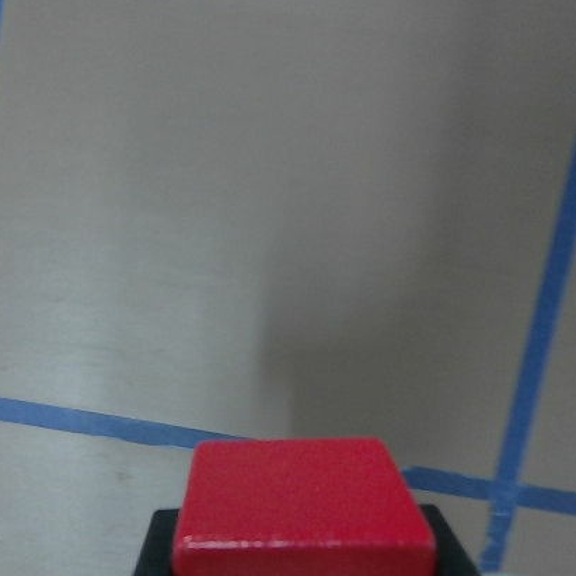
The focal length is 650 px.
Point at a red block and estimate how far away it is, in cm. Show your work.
Location: (304, 541)
Edge pixels: (175, 540), (433, 540)
Apparent size = 433 − 175 = 258 px
Physical size ≈ 5.1 cm
Distance from the camera = focal length × physical size / apparent size = 650 × 5.1 / 258 = 12.8 cm
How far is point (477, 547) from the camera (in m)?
0.27
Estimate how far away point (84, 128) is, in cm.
26.2
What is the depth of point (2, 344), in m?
0.28
